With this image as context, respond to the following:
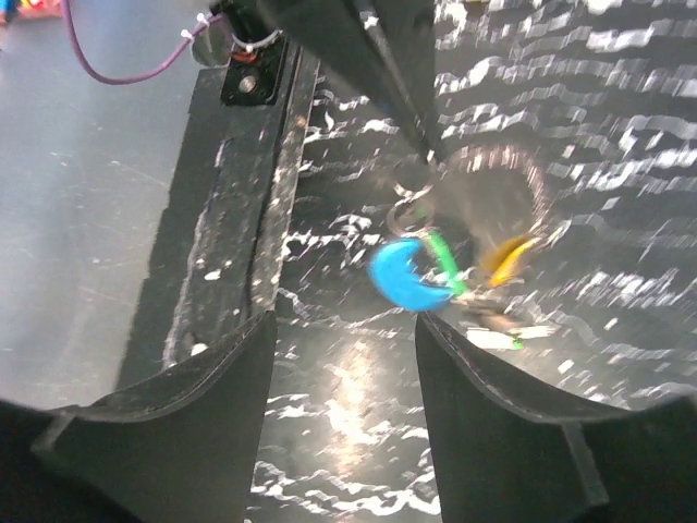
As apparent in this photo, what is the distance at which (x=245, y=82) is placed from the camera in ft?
1.62

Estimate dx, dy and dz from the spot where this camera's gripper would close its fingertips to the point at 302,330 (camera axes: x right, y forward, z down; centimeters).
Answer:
(-4.2, 24.5, 4.0)

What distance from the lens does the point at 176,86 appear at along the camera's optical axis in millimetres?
531

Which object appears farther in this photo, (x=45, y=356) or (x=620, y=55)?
(x=45, y=356)

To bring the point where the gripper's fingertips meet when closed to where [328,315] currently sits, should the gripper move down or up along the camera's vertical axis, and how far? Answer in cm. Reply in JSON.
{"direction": "down", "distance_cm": 2.6}

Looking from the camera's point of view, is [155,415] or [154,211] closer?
[155,415]

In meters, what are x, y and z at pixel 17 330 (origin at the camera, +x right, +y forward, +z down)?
(-0.378, 0.482, 0.074)

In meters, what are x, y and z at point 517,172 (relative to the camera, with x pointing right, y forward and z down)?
(0.153, 0.385, -0.084)

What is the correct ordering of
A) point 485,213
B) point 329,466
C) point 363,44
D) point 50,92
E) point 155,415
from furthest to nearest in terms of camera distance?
point 50,92 > point 485,213 > point 329,466 > point 363,44 > point 155,415

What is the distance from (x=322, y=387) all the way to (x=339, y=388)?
0.01 meters

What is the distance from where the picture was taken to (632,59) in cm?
38.8

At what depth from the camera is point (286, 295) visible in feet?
1.34

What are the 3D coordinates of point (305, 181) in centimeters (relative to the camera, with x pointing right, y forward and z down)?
(-4.5, 44.0, -8.7)

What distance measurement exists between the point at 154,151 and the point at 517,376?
522mm

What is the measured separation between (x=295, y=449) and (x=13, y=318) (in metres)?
0.38

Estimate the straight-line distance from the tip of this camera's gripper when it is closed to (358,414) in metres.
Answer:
0.23

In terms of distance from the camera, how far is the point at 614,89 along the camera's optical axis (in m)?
0.38

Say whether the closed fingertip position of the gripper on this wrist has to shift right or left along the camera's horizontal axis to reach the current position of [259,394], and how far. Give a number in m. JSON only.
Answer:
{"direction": "left", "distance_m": 0.025}

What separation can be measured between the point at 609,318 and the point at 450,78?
271 millimetres

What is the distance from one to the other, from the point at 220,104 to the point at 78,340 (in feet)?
1.01

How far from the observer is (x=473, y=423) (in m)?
0.08

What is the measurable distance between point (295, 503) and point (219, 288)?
21.2 centimetres

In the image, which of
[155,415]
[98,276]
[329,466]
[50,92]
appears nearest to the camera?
[155,415]

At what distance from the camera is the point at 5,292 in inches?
19.86

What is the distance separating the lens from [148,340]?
432 millimetres

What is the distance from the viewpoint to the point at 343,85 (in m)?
0.46

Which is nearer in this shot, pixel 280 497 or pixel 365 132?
pixel 280 497
